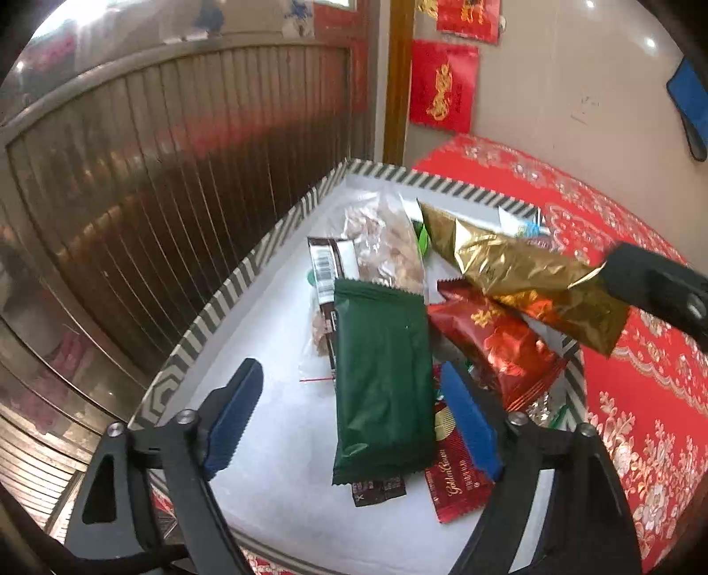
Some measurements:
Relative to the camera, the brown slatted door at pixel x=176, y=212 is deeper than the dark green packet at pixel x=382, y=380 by 0.180 m.
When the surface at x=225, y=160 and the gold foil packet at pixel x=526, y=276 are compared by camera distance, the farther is the surface at x=225, y=160.
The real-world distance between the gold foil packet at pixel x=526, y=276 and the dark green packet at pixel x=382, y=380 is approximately 0.086 m.
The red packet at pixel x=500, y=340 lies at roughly 0.116 m from the camera.
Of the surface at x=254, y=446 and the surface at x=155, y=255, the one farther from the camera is the surface at x=155, y=255.
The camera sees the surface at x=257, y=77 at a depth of 0.288 m.
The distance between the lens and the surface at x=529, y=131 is 0.488 m.
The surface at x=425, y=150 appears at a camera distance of 0.687 m.
